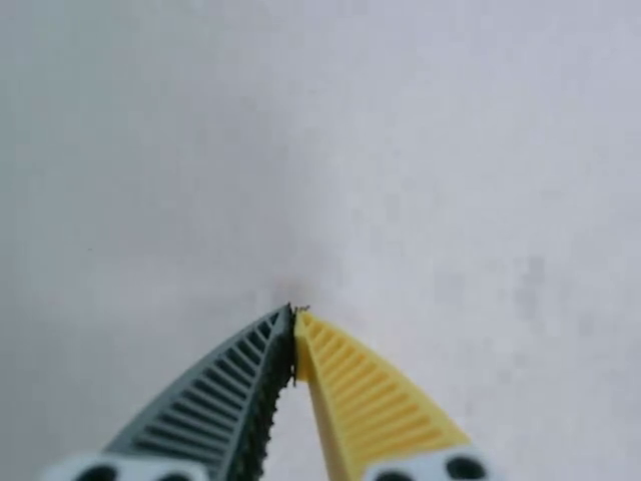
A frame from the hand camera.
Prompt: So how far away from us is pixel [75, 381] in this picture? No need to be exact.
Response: About 14 centimetres.

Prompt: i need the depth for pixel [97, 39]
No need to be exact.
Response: About 13 centimetres.

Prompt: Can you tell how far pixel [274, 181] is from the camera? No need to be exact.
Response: About 14 centimetres.

